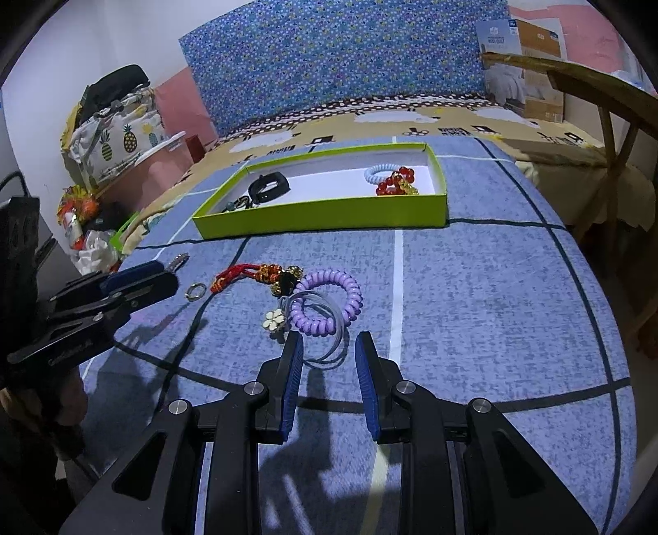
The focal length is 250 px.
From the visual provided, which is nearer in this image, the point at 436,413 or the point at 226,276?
the point at 436,413

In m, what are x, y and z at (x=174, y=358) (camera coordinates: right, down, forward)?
(-0.120, 0.064, 0.166)

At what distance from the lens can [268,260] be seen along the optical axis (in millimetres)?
226

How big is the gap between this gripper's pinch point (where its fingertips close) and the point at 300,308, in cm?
5.2

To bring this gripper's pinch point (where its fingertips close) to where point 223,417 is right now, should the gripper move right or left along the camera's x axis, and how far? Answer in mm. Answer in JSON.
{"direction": "left", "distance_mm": 32}

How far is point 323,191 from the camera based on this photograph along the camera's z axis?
0.983 ft

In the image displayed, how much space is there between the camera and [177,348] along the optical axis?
0.567 feet

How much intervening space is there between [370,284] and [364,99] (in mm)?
1375

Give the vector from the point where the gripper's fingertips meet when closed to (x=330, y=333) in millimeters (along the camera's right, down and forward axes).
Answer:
(1, 0, 30)

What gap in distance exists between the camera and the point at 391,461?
0.313ft

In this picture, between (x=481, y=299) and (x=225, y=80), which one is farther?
(x=225, y=80)

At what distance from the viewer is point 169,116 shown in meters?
1.207

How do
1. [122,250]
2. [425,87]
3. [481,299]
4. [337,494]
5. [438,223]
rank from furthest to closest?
1. [425,87]
2. [122,250]
3. [438,223]
4. [481,299]
5. [337,494]

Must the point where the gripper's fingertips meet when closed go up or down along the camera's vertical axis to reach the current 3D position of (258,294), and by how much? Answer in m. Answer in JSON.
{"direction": "up", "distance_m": 0.022}

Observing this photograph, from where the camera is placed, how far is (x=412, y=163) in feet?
0.997

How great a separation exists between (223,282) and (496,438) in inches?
8.55

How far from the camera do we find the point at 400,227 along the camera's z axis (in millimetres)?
218

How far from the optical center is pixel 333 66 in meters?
1.024

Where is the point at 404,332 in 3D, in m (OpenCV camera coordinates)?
(0.048, 0.034, 0.147)

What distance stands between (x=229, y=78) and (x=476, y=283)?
1647 millimetres

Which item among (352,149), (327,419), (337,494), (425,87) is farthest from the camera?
(425,87)

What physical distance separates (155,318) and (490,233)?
323 mm

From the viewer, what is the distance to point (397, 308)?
0.529 ft

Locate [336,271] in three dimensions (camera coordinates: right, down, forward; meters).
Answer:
(0.007, -0.003, 0.191)

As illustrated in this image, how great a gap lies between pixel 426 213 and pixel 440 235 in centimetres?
2.2

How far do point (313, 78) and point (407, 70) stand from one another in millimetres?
524
